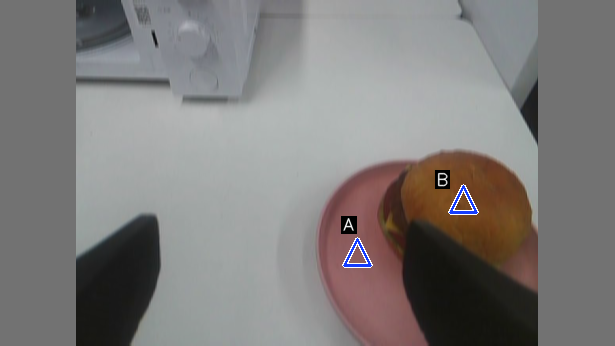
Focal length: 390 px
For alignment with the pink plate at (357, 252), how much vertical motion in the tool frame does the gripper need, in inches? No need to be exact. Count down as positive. 6
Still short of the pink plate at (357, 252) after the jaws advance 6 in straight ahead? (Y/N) Y.
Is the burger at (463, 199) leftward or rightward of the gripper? right
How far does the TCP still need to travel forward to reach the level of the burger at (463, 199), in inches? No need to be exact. 6
